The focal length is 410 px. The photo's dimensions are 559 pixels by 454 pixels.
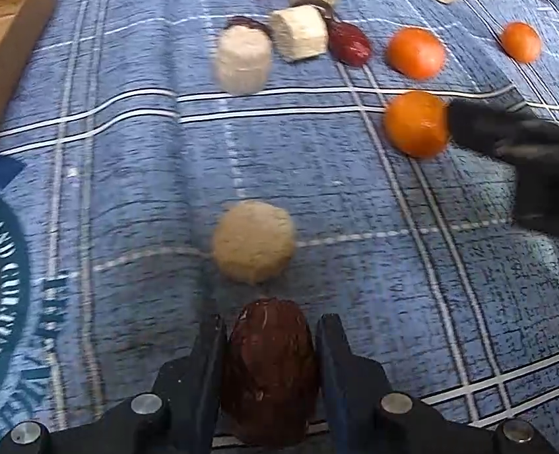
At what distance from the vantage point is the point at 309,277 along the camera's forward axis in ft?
0.496

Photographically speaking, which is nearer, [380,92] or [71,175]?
[71,175]

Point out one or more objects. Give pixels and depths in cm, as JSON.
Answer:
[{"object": "brown fruit", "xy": [269, 371], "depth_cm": 10.3}]

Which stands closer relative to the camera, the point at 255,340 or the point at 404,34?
the point at 255,340

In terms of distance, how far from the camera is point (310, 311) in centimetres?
14.5

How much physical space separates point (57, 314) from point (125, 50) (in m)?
0.149

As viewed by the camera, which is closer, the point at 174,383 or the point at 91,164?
the point at 174,383

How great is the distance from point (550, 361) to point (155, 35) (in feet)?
0.865

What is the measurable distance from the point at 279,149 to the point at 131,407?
0.131 metres

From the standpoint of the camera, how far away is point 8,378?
0.385 ft

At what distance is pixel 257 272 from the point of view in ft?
0.453

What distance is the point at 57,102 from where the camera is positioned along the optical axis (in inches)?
7.15

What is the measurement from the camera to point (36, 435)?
62 millimetres

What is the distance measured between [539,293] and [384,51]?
0.164 metres

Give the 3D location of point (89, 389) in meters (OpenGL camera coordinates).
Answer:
(-0.065, -0.056, -0.120)

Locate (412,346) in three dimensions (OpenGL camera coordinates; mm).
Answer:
(50, -45, -141)

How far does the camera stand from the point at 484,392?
0.133 meters

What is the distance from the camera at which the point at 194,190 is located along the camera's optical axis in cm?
16.4
